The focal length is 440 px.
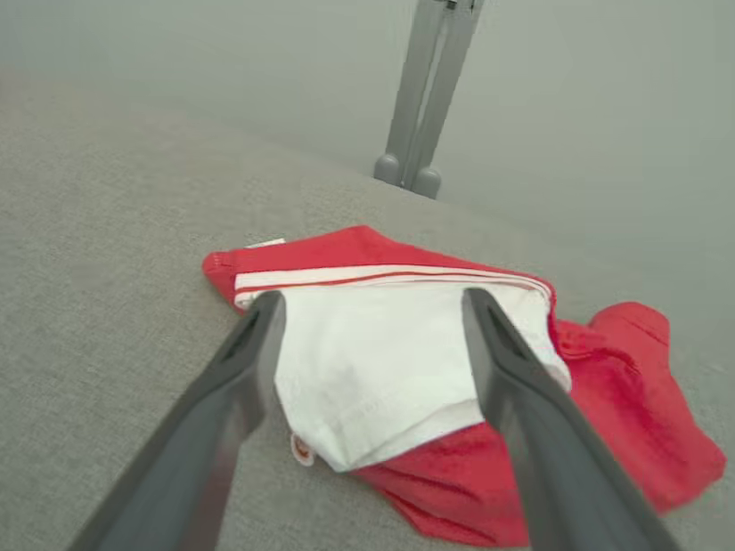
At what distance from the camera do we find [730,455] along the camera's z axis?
26.6 cm

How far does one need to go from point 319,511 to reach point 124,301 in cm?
16.3

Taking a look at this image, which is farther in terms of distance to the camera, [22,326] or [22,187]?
[22,187]

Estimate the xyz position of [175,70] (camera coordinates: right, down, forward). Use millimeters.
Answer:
(-333, -356, 742)

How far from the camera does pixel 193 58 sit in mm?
715

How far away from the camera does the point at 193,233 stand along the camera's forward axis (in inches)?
12.07

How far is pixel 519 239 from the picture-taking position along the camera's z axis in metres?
0.394

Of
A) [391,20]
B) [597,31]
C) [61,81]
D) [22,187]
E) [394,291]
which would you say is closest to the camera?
[394,291]

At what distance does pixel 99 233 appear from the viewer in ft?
0.951

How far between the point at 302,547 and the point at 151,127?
377 millimetres

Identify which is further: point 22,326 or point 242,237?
point 242,237

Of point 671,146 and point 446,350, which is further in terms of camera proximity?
point 671,146

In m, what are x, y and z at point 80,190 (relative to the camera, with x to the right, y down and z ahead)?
(-0.213, -0.063, 0.317)

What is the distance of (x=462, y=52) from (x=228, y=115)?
413 millimetres

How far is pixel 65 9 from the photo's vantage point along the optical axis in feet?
2.413

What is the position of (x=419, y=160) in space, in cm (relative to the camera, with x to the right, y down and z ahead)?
(8.3, -18.4, 70.2)

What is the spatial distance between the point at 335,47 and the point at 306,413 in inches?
23.59

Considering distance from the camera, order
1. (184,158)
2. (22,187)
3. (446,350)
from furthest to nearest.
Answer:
(184,158), (22,187), (446,350)

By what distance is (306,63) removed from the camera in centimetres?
65.8

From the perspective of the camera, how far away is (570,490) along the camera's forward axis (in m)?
0.063

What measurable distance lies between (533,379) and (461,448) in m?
0.113

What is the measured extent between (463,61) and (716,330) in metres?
0.432

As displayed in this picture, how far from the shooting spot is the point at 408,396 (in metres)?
0.164
